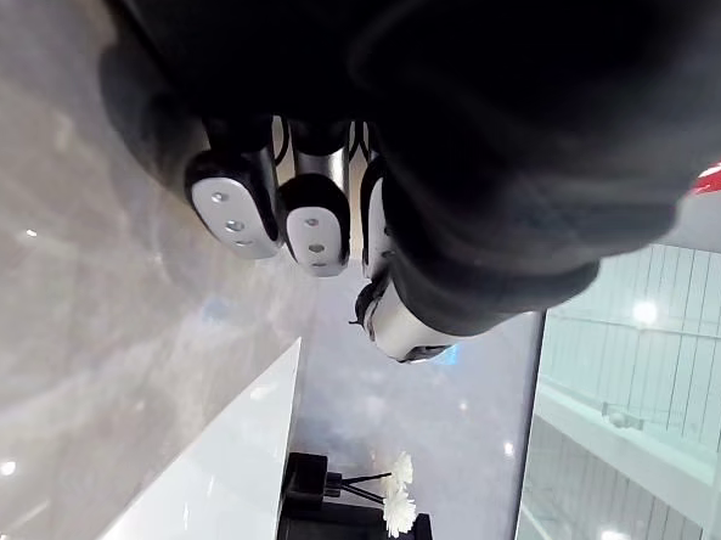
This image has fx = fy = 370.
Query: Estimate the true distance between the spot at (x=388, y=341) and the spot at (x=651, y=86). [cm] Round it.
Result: 8 cm
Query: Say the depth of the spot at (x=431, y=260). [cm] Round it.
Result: 7 cm
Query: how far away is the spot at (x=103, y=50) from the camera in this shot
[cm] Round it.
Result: 7 cm
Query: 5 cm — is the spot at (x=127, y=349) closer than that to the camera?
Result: no
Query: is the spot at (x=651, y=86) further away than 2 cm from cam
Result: yes
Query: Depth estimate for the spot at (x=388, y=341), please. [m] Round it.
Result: 0.11 m
